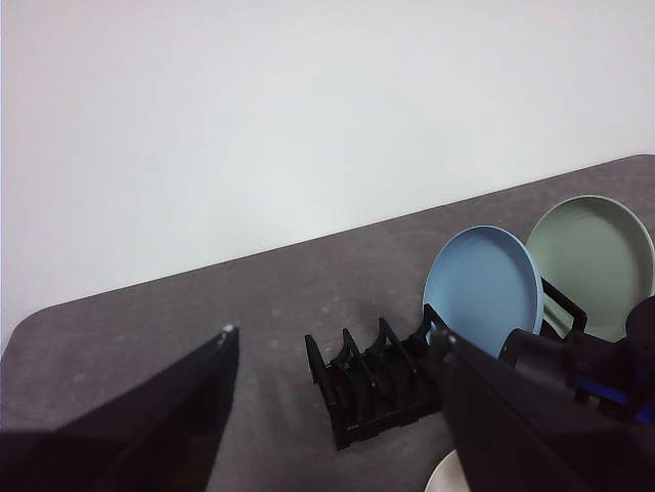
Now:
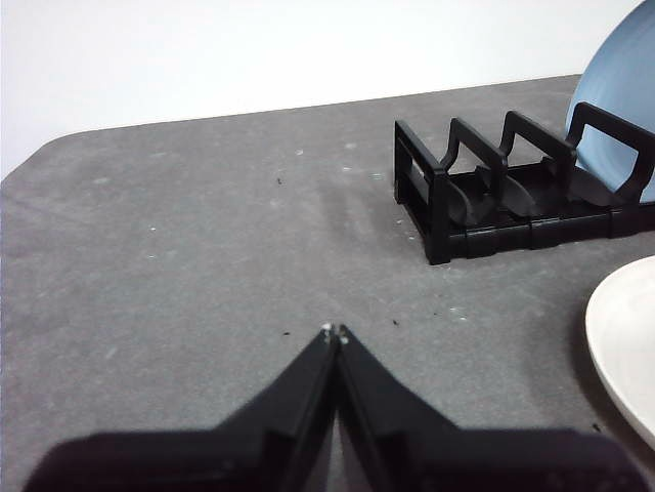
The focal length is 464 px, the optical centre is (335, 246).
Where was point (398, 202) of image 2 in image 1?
[314, 382]
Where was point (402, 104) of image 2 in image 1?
[315, 252]
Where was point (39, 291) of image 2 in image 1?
out of view
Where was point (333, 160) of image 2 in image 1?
[264, 333]
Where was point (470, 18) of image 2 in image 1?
[358, 180]
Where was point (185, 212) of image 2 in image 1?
hidden
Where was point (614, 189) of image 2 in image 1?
hidden
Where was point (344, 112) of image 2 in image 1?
[268, 265]
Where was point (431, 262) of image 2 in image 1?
[338, 448]
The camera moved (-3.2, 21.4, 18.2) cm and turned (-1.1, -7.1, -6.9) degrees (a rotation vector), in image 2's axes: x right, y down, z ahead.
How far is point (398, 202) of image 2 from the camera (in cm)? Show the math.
In image 1: (314, 382)
Lens distortion: small
Corrected for the turn = (314, 382) rotated by (1.1, 7.1, 6.9) degrees = (356, 372)
Shift in y = 372 - 202 = 170 px
Pixels from centre = 372 - 246 = 126 px
Depth = (focal length · move down - pixels from centre · move ahead) / shift = (464 · 21.4 - 126 · 18.2) / 170 = (9929.6 - 2293.2) / 170 = 7636.4 / 170 = 44.9 cm
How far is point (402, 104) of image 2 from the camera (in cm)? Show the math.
In image 1: (315, 252)
Lens distortion: small
Corrected for the turn = (315, 252) rotated by (1.1, 7.1, 6.9) degrees = (372, 244)
Shift in y = 244 - 104 = 140 px
Pixels from centre = 244 - 246 = -2 px
Depth = (focal length · move down - pixels from centre · move ahead) / shift = (464 · 21.4 - (-2) · 18.2) / 140 = (9929.6 - (-36.4)) / 140 = 9966 / 140 = 71.2 cm
